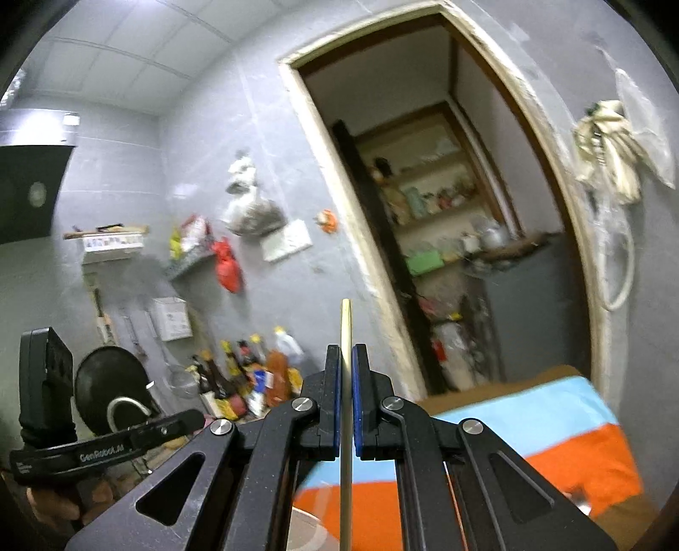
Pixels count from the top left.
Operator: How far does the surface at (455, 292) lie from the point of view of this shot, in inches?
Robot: about 74.5 inches
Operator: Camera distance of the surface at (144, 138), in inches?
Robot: about 34.7 inches
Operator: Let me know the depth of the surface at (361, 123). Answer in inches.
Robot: about 69.7 inches
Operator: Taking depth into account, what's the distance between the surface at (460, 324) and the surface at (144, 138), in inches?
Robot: about 87.9 inches
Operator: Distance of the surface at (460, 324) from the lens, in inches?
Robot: about 65.4 inches
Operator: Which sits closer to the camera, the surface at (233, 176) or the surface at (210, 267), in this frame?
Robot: the surface at (233, 176)
